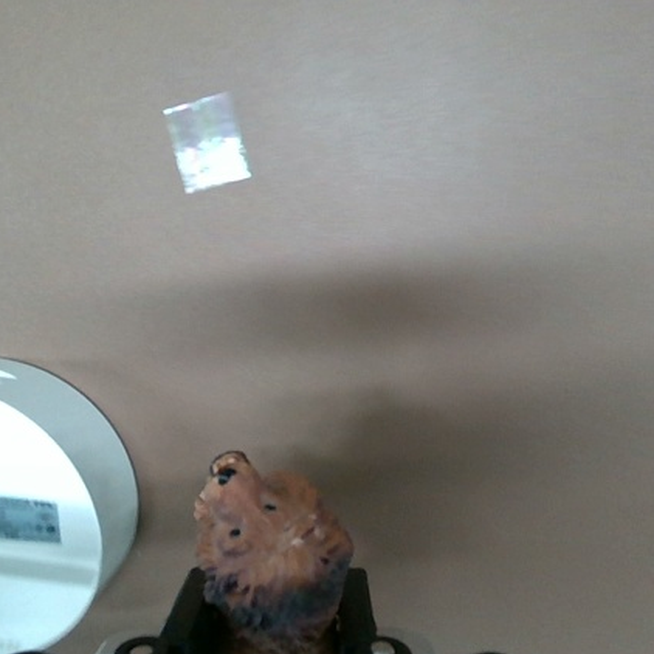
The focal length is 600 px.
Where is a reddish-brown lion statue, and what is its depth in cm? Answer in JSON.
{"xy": [270, 544], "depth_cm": 13.1}
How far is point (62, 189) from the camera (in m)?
0.225
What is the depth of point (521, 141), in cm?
20.8
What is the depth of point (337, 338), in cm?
23.1
